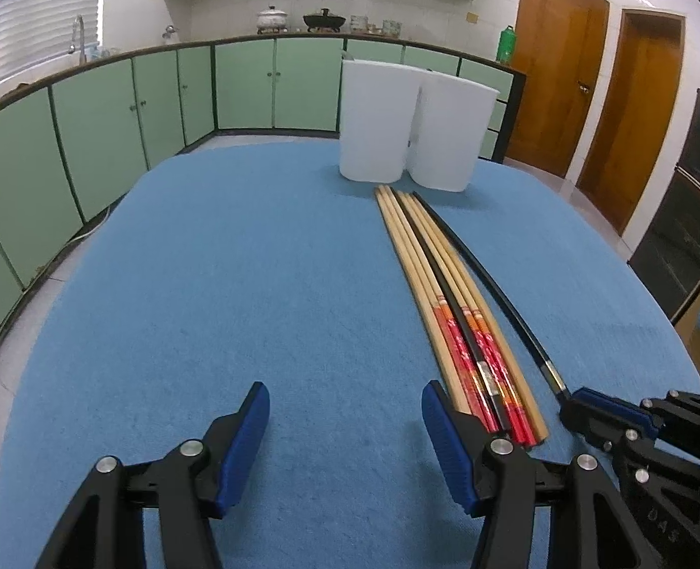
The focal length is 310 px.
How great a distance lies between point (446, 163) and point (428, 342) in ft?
0.668

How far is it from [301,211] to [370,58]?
189.2cm

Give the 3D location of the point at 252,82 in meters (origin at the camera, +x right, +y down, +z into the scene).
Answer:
(-0.649, -1.393, 1.717)

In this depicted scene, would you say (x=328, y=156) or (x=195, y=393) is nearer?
(x=195, y=393)

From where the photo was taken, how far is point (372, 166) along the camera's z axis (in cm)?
28.9

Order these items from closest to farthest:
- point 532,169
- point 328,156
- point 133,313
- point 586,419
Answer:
point 586,419 → point 133,313 → point 328,156 → point 532,169

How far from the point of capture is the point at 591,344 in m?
0.176

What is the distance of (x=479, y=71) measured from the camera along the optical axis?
148.9 cm

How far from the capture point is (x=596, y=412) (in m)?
0.110

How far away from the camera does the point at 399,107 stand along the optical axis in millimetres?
243

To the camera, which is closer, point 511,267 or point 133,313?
point 133,313

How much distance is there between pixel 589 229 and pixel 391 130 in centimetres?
30.1

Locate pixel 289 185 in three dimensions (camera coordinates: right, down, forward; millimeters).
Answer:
(-58, -96, 285)

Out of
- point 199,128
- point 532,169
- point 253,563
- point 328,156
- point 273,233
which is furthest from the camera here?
point 532,169

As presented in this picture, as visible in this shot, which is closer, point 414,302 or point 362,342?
point 362,342

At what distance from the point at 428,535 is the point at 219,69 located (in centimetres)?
242.0

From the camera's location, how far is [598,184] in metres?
2.005

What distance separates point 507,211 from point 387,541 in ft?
1.045

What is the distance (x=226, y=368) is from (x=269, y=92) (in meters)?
2.173

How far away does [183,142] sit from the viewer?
159.7cm

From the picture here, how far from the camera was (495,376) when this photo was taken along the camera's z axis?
0.484 ft

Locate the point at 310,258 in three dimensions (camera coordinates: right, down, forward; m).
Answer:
(-0.026, -0.017, 0.208)

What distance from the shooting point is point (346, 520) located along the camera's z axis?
3.78 inches
